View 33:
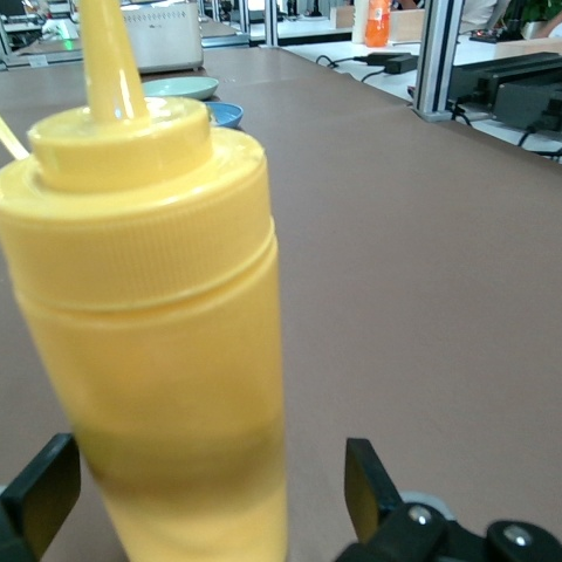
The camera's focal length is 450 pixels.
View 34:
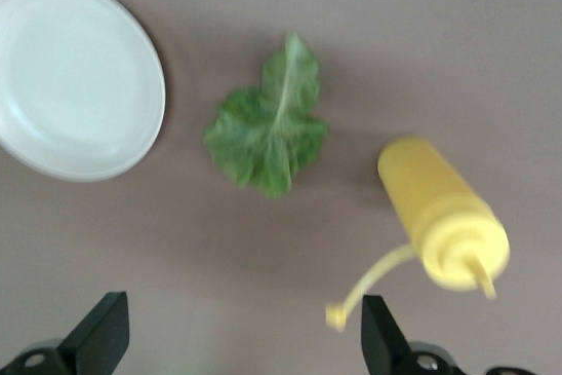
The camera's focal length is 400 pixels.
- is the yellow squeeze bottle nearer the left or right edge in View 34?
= right
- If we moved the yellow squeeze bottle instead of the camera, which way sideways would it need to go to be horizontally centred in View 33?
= right
